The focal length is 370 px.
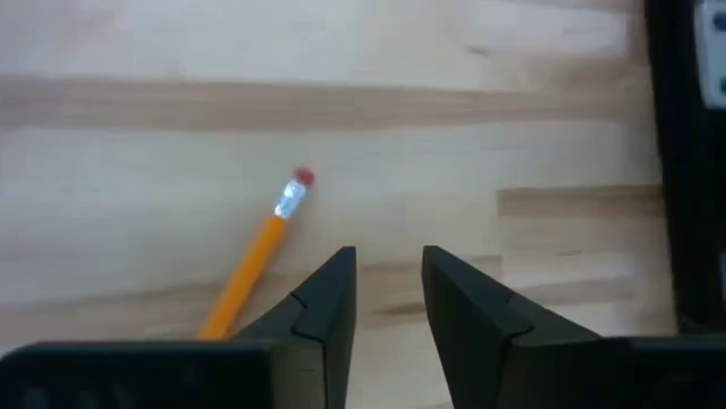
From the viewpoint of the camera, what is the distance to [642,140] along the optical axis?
186 mm

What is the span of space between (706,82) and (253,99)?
0.202 metres

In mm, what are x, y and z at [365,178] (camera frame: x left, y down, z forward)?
(-2, -11, 151)

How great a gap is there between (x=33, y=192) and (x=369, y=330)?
0.129m

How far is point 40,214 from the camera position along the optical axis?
0.403 feet

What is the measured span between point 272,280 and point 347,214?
0.039 metres

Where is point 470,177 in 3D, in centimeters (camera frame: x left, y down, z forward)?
(-4.8, -1.2, 16.3)

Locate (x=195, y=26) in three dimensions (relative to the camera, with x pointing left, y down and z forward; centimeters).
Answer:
(6.3, -6.8, 13.9)

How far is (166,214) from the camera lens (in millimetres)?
132

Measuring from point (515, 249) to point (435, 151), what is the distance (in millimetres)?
58

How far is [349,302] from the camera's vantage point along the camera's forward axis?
8.0 centimetres

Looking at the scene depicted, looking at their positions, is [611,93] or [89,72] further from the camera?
[611,93]

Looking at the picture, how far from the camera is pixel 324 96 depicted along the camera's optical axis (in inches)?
5.87

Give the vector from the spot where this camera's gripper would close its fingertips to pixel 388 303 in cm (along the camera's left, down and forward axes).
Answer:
(-0.1, 2.2, 4.2)

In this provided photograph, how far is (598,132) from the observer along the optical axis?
0.180m

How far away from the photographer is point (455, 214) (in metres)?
0.160

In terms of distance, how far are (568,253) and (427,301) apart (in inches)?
4.25

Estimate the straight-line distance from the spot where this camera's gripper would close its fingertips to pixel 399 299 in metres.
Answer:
0.048

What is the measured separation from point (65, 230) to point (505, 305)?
14.0 cm

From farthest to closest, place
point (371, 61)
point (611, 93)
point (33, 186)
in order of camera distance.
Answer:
point (611, 93) → point (371, 61) → point (33, 186)

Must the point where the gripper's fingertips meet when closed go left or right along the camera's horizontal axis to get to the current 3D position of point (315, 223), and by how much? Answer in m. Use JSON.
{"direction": "left", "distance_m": 0.028}

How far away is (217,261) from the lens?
0.445ft

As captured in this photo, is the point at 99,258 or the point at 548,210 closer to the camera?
the point at 99,258

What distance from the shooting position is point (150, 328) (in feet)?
0.423

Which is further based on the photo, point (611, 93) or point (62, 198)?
point (611, 93)

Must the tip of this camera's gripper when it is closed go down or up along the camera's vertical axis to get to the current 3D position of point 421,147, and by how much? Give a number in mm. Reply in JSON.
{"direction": "up", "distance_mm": 43}

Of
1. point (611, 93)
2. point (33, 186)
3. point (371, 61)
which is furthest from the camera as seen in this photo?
point (611, 93)
